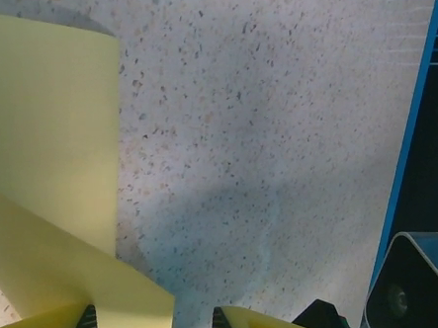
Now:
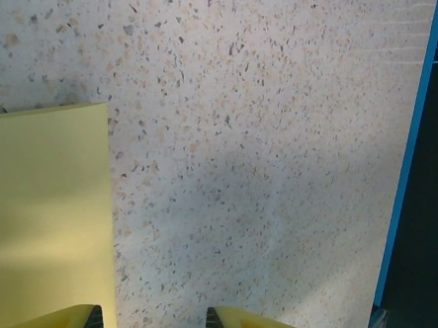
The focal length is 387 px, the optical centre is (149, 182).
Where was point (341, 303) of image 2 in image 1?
[337, 292]
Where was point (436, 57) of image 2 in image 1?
[432, 59]
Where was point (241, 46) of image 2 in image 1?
[254, 26]
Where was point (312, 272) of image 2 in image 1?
[311, 256]
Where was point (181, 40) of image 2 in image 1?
[201, 13]
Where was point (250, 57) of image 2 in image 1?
[261, 38]
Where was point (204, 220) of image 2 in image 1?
[214, 190]
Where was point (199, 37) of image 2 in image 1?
[216, 12]
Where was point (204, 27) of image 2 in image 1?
[221, 4]
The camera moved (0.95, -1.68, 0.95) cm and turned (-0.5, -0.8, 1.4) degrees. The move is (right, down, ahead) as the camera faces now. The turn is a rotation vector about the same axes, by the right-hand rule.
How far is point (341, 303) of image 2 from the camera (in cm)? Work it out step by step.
In image 1: (337, 292)
Lens distortion: small
Without the rotation = (337, 292) rotated by (0.5, 0.8, -1.4) degrees = (346, 284)
Disparity in y = 284 − 303 = -19 px
Pixels from centre = 284 − 182 = 102 px
Depth = (focal length × move down − pixels from centre × move ahead) / disparity = (387 × (-1.68) − 102 × 0.95) / (-19) = (-650.16 − 96.9) / (-19) = -747.06 / (-19) = 39.3 cm
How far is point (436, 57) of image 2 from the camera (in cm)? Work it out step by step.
In image 1: (432, 59)
Lens distortion: too large to triangulate
Estimated depth ≈ 51.0 cm
